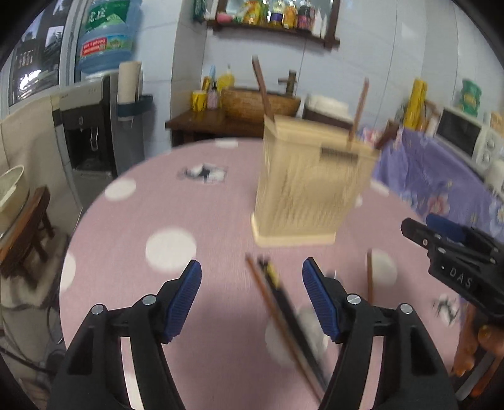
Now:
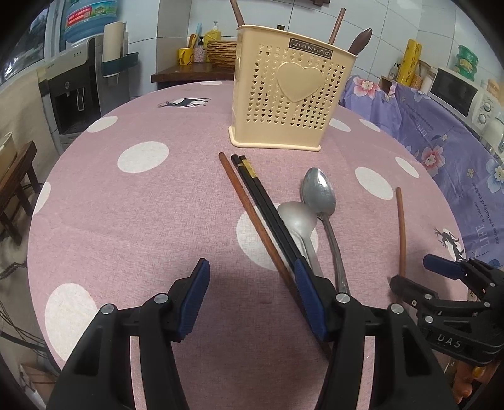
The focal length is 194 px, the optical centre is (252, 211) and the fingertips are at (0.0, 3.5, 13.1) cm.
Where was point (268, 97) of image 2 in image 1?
[293, 202]
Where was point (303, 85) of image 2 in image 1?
[327, 190]
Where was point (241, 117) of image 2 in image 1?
[266, 220]
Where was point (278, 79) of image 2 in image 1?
[304, 187]
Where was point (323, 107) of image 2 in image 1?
[342, 204]
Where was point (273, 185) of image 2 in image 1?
[294, 286]
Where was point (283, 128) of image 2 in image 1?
[304, 227]
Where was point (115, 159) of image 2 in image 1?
[141, 249]
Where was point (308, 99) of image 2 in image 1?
[330, 200]
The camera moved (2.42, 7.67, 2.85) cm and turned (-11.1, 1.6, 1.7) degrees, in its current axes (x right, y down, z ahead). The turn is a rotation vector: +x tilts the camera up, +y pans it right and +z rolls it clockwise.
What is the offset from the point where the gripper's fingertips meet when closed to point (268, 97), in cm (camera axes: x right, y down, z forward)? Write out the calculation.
Same point in image 1: (293, 202)
Lens distortion: too large to triangulate
Depth ≈ 19.4 cm
Right of the camera ≈ 1.8 cm
Down from the camera ≈ -13.1 cm
From the fingertips = (right, down, depth) − fingertips = (1.8, -13.1, 19.4) − (0.0, 3.5, 13.1) = (1.8, -16.6, 6.3) cm
Would the fingertips close on that exact spot? no
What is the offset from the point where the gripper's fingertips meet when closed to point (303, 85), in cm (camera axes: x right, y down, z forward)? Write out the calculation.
Same point in image 1: (327, 190)
Lens distortion: too large to triangulate
Depth ≈ 18.3 cm
Right of the camera ≈ 5.9 cm
Down from the camera ≈ -14.5 cm
From the fingertips = (right, down, depth) − fingertips = (5.9, -14.5, 18.3) − (0.0, 3.5, 13.1) = (5.9, -18.0, 5.2) cm
Would the fingertips close on that exact spot? no
